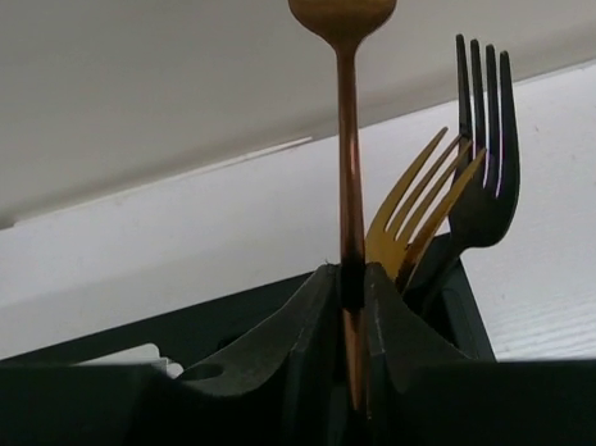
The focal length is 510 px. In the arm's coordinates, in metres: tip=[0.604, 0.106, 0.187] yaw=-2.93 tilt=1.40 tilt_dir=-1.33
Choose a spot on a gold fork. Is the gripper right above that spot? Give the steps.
Gold fork: at (394, 246)
Going straight down, the gripper lands at: (351, 274)
Error right in the image ≈ 0.013 m
Error up in the image ≈ 0.005 m
Image right, in the arm's axes = (cos(yaw), sin(yaw)) = (cos(-2.93), sin(-2.93)) = (-0.978, -0.210)
Image up, in the arm's axes = (-sin(yaw), cos(yaw)) = (0.210, -0.978)
Move = error right × image right + error up × image up = 0.013 × (-0.978, -0.210) + 0.005 × (0.210, -0.978) = (-0.012, -0.008) m
Goal = tip + move = (0.604, 0.106) + (-0.012, -0.008) = (0.592, 0.098) m
Length of the move = √((-0.012)² + (-0.008)²) = 0.014 m
Lined up (within 0.02 m)? 0.014 < 0.02, so yes
